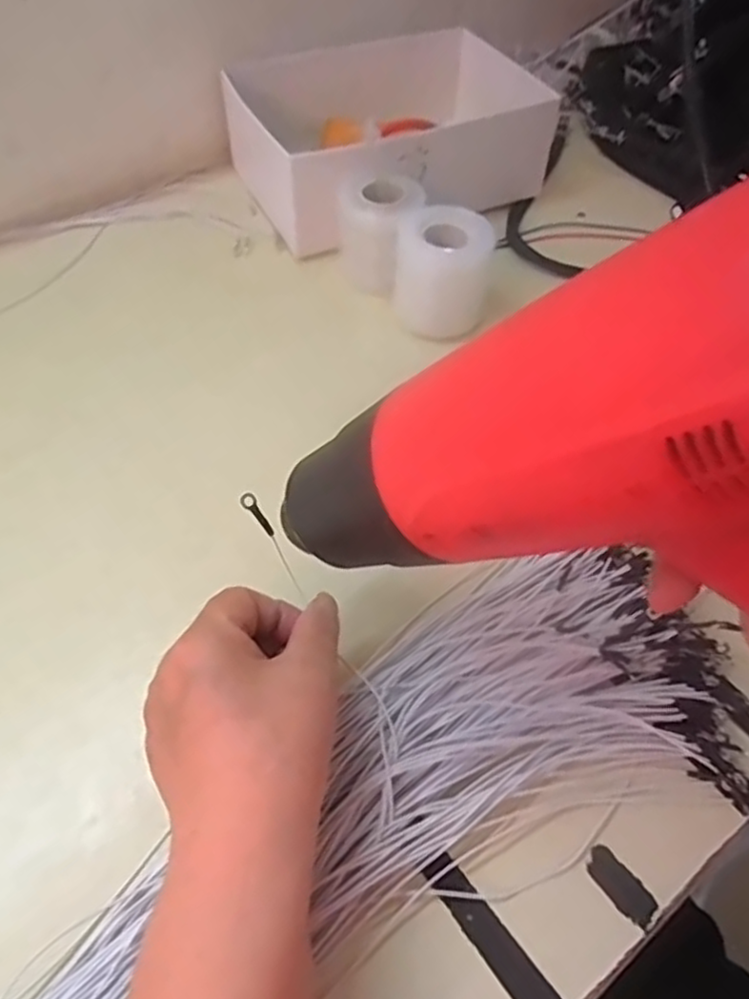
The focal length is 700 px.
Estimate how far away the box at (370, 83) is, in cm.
55.9
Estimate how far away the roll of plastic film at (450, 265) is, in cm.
46.7
